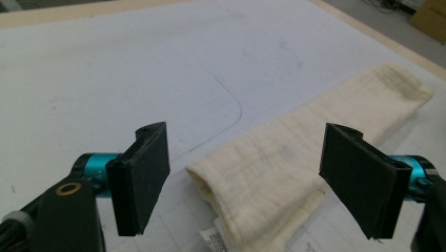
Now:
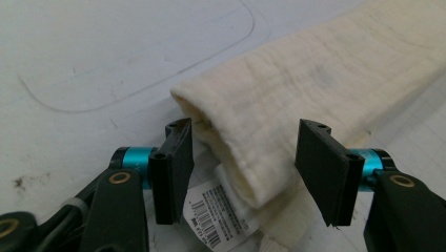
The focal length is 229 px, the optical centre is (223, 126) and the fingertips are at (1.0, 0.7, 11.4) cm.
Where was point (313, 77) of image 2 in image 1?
[281, 153]
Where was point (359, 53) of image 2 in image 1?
[313, 134]
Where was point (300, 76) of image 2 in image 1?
[271, 153]
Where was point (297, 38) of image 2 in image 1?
[269, 125]
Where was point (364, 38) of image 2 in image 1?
[317, 123]
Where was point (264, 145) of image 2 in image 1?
[246, 202]
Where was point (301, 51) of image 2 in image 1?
[272, 135]
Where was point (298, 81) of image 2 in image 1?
[270, 157]
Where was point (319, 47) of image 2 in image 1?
[285, 132]
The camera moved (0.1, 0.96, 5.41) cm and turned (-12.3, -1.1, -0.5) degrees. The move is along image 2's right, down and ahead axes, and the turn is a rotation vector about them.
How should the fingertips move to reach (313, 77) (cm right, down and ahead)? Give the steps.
In image 1: (281, 153)
Lens distortion: small
Corrected for the turn = (281, 153) rotated by (12.3, 1.1, 0.5) degrees = (286, 104)
Disparity in x = 286 − 313 = -27 px
Pixels from centre = 286 − 223 = 63 px
Depth = (focal length × move right − pixels from centre × move ahead) / disparity = (229 × 0.1 − 63 × 5.41) / (-27) = (22.9 − 340.83) / (-27) = -317.93 / (-27) = 11.8 cm
Right of the camera = (x − centre x) × depth / focal length = (313 − 223) × 11.8 / 229 = 4.6 cm
Down from the camera = (y − centre y) × depth / focal length = (77 − 126) × 11.8 / 229 = -2.5 cm
Offset = (right, down, depth) − fingertips = (4.6, -2.5, 11.8) − (1.0, 0.7, 11.4) = (3.6, -3.2, 0.4) cm
Is that point where the fingertips would close? no
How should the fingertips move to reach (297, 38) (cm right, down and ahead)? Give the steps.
In image 1: (269, 125)
Lens distortion: small
Corrected for the turn = (269, 125) rotated by (12.3, 1.1, 0.5) degrees = (275, 75)
Disparity in y = 75 − 38 = 37 px
Pixels from centre = 75 − 126 = -51 px
Depth = (focal length × move down − pixels from centre × move ahead) / disparity = (229 × 0.96 − (-51) × 5.41) / 37 = (219.84 − (-275.91)) / 37 = 495.75 / 37 = 13.4 cm
Right of the camera = (x − centre x) × depth / focal length = (297 − 223) × 13.4 / 229 = 4.3 cm
Down from the camera = (y − centre y) × depth / focal length = (38 − 126) × 13.4 / 229 = -5.1 cm
Offset = (right, down, depth) − fingertips = (4.3, -5.1, 13.4) − (1.0, 0.7, 11.4) = (3.3, -5.8, 2.0) cm
Is that point where the fingertips would close? no
